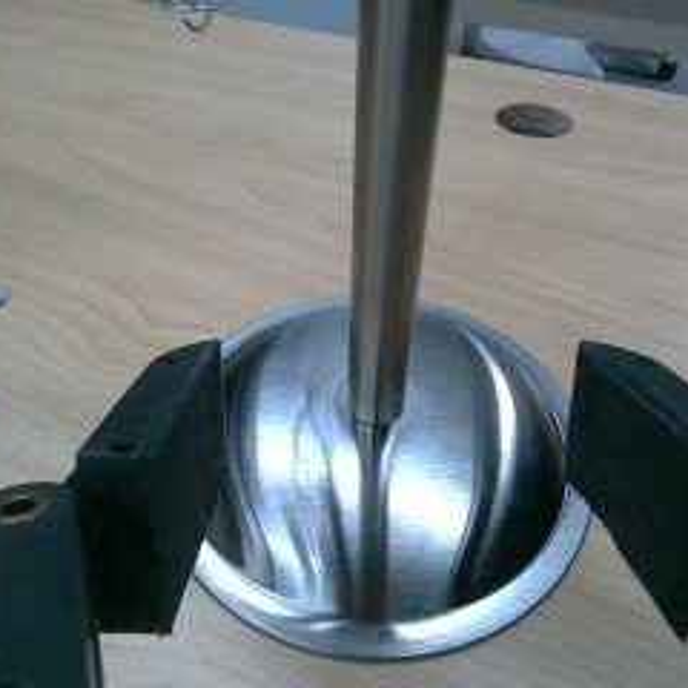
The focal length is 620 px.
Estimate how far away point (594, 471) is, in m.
0.094
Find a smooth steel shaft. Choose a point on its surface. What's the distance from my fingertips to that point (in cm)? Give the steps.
Where the fingertips would meet: at (391, 391), depth ≈ 11.2 cm
Smooth steel shaft: at (399, 55), depth ≈ 12.1 cm
Ahead = object depth - fingertip depth = 12.1 - 11.2 = 0.9 cm
Right of the fingertips ≈ 0.2 cm
Down from the fingertips ≈ -6.5 cm
Distance = √(ahead² + right² + down²) = √(0.9² + 0.2² + (-6.5)²) = 6.6 cm
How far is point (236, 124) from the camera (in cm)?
38.9
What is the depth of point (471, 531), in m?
0.185
